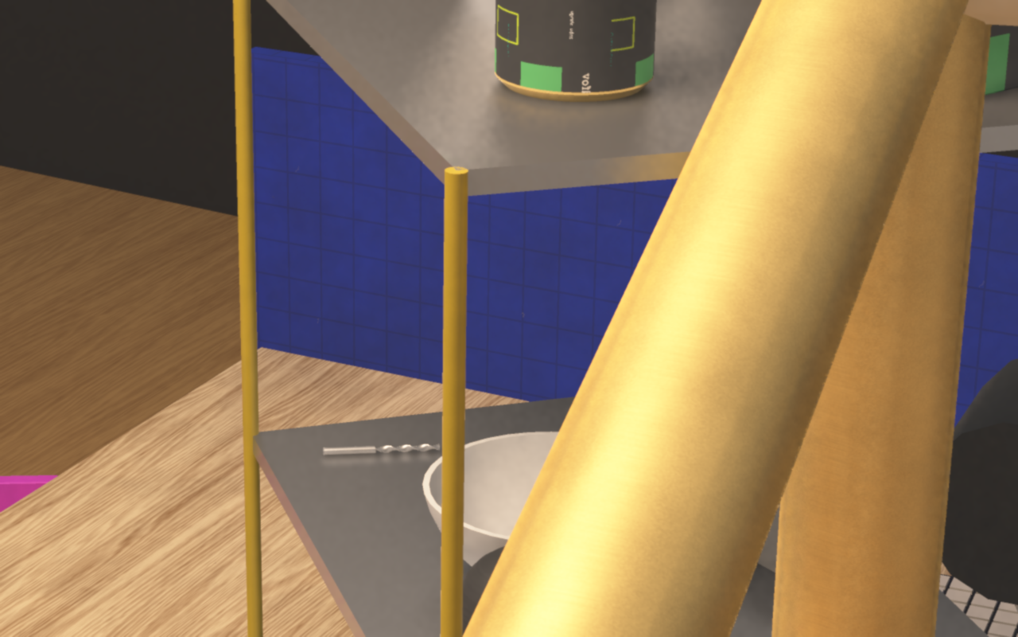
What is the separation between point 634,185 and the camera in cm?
196.6

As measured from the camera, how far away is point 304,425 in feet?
6.62

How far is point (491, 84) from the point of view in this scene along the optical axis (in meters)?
1.02

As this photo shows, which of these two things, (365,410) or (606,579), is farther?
(365,410)

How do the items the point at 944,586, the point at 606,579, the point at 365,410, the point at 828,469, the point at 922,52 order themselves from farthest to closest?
the point at 365,410, the point at 944,586, the point at 828,469, the point at 922,52, the point at 606,579

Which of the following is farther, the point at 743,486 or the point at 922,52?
the point at 922,52

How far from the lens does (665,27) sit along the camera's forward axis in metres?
1.11

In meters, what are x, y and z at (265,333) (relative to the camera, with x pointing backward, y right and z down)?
(-2.172, -0.216, 0.013)

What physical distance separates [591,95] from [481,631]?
43.3cm

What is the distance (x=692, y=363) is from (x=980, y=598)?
44.42 inches

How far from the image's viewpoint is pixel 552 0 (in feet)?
3.20

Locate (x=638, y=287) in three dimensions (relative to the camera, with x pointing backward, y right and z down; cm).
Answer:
(-67.6, 3.6, -0.8)

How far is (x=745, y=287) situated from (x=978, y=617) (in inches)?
42.64

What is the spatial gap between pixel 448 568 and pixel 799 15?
308mm

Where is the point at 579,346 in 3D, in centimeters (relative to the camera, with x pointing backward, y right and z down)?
(-203.6, 5.8, 2.3)

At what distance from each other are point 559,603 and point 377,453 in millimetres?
725

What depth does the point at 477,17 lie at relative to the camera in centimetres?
112.0

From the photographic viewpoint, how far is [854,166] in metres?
0.70

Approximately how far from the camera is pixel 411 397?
6.816 feet

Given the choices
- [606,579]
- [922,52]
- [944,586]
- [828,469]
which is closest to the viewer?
[606,579]

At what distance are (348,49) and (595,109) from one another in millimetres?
135

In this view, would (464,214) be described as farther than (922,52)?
Yes

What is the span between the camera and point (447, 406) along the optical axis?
93.5 cm
